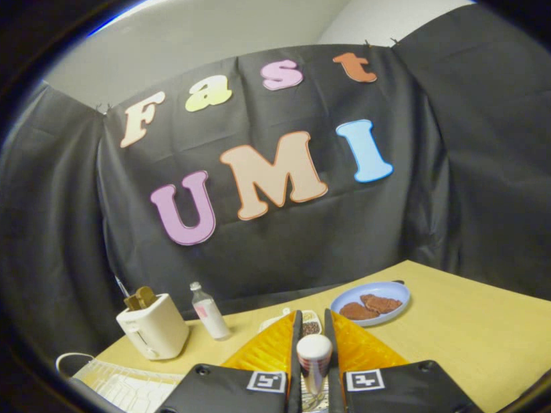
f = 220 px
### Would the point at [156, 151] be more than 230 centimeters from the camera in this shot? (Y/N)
N

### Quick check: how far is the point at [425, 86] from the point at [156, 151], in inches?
roughly 55.0 inches

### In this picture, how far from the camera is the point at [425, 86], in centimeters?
roughly 76.8 centimeters

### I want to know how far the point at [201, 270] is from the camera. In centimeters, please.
roughly 88.4 centimeters

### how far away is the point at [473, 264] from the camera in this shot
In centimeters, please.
roughly 70.2 centimeters

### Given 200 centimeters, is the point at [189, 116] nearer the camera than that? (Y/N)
Y

